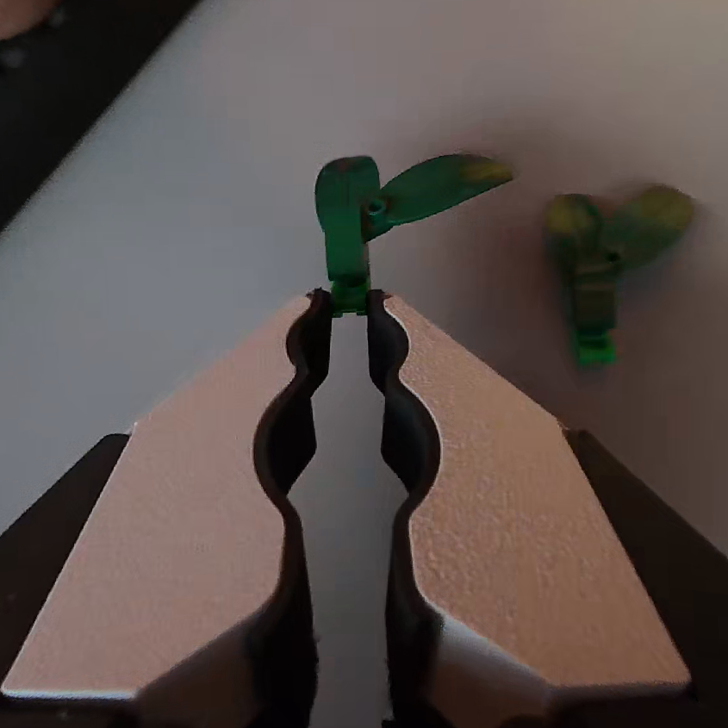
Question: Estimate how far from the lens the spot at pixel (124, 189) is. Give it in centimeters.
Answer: Approx. 22.0 cm.

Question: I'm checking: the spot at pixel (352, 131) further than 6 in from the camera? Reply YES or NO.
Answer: YES.

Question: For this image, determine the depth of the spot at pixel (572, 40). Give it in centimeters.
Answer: Approx. 21.6 cm.

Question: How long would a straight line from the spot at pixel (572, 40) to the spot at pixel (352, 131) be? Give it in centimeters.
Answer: Approx. 7.4 cm.

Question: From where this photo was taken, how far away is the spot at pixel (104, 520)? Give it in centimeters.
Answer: Approx. 8.2 cm.

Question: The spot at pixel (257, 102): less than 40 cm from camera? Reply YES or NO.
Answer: YES.

